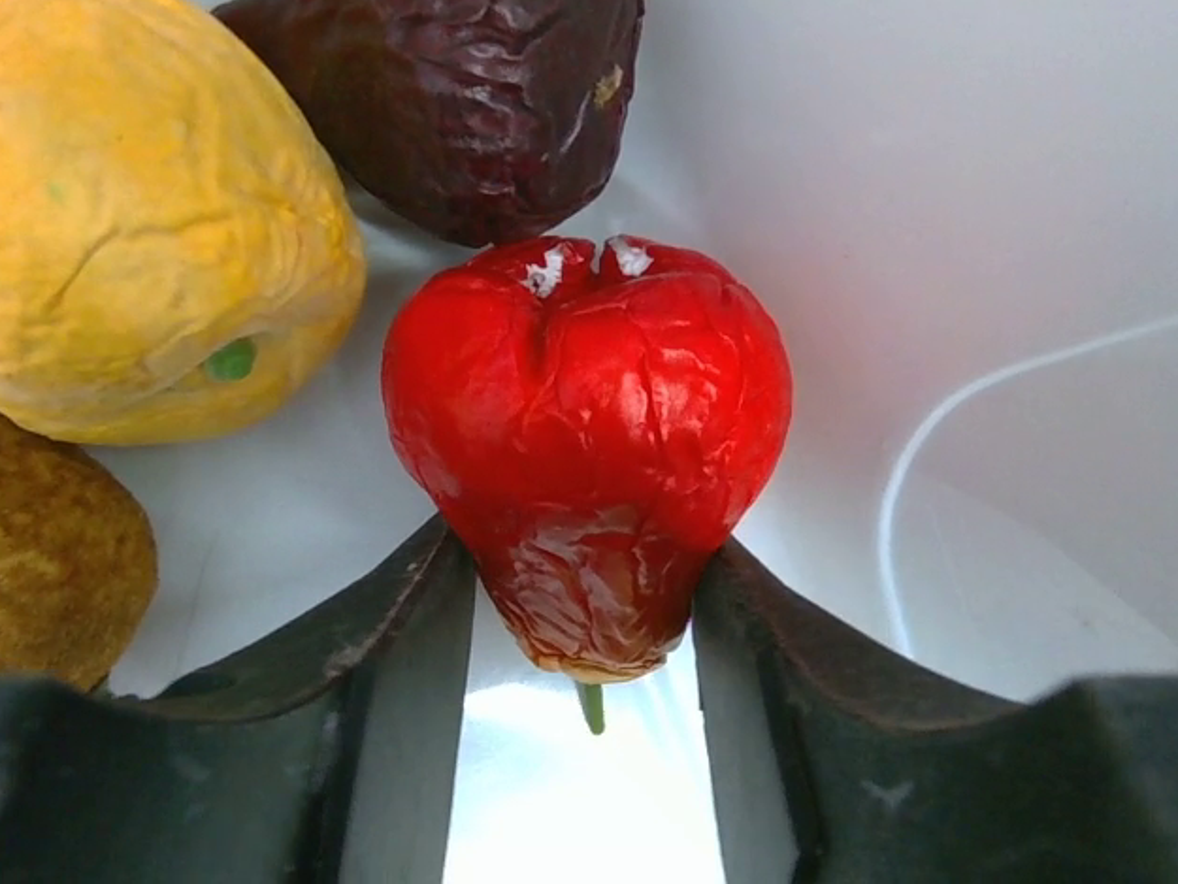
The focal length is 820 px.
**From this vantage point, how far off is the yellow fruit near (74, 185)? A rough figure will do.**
82 mm

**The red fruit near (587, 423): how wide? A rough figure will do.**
51 mm

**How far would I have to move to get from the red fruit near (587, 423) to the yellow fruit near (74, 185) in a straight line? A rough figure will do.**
59 mm

